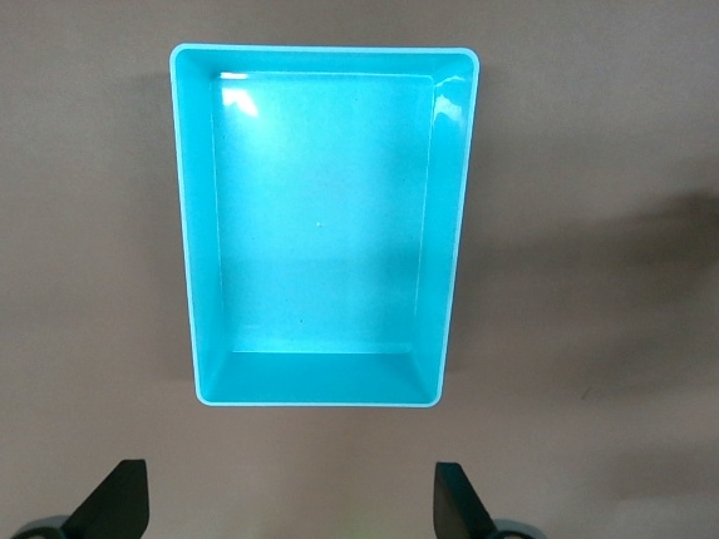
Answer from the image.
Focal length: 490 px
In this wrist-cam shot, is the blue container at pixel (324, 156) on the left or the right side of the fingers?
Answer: Right, as far as I can tell.
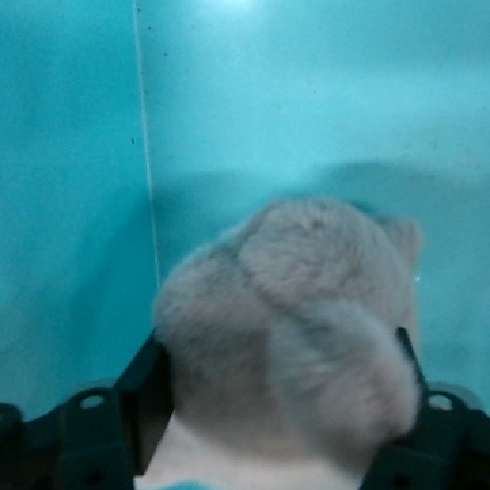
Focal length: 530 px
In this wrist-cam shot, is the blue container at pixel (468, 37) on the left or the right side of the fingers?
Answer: Right, as far as I can tell.
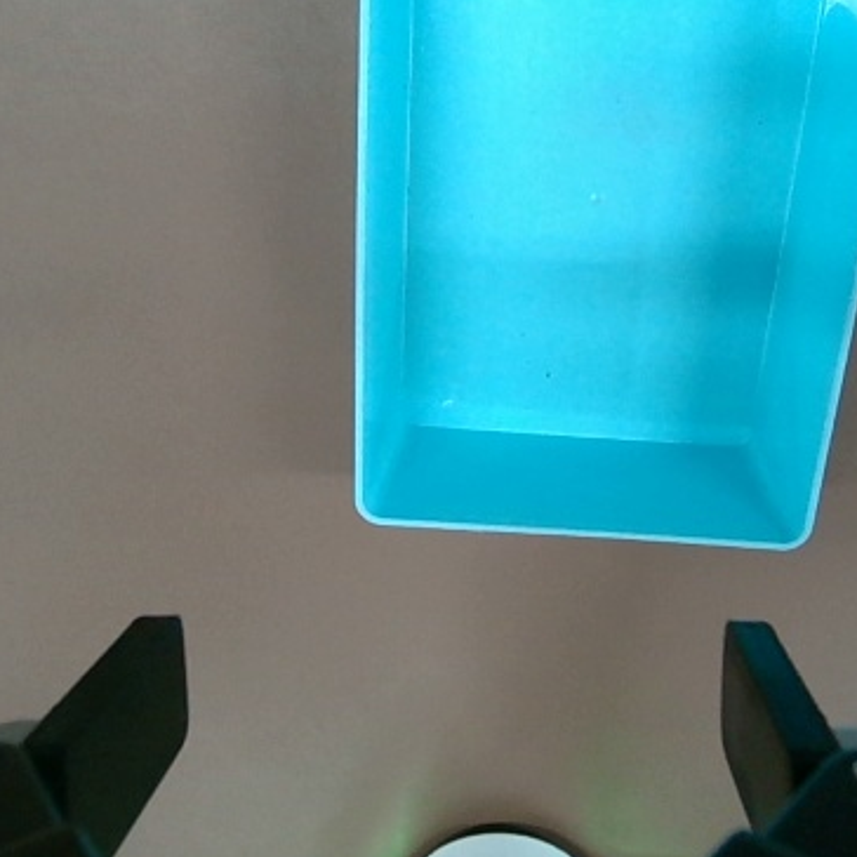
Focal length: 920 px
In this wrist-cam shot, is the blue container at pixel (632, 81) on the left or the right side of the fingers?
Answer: Right, as far as I can tell.
